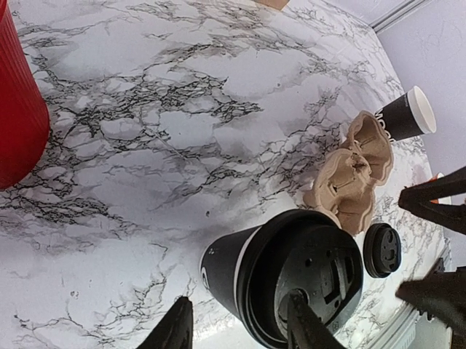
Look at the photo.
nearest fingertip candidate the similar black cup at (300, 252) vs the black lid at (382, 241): the similar black cup
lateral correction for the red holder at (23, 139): left
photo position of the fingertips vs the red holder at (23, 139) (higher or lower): lower
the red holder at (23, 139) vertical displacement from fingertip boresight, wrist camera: 58 millimeters up
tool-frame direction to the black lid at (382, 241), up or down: down
